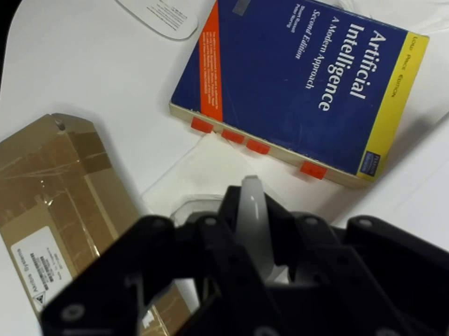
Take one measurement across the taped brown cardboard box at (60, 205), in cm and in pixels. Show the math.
Actual size: about 13.8 cm
Opposite edges: (1, 235), (118, 177)
Size in pixels = sqrt((118 - 1)^2 + (235 - 177)^2) = 131 px
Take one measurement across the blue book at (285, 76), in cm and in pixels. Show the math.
Actual size: about 23.8 cm
Opposite edges: (196, 44), (400, 117)
Size in pixels = sqrt((400 - 196)^2 + (117 - 44)^2) = 217 px
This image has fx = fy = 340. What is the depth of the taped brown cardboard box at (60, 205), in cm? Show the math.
Distance from the camera = focal length * actual size / size in pixels = 340 * 13.8 / 131 = 35.8 cm
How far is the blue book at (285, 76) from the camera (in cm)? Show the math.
Distance from the camera = focal length * actual size / size in pixels = 340 * 23.8 / 217 = 37.3 cm
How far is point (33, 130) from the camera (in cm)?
38.5
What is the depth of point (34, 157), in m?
0.371
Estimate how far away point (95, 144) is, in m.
0.389
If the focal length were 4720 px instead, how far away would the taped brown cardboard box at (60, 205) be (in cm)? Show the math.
Distance from the camera = focal length * actual size / size in pixels = 4720 * 13.8 / 131 = 497.2 cm
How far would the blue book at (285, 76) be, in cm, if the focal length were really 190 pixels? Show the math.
Distance from the camera = focal length * actual size / size in pixels = 190 * 23.8 / 217 = 20.8 cm
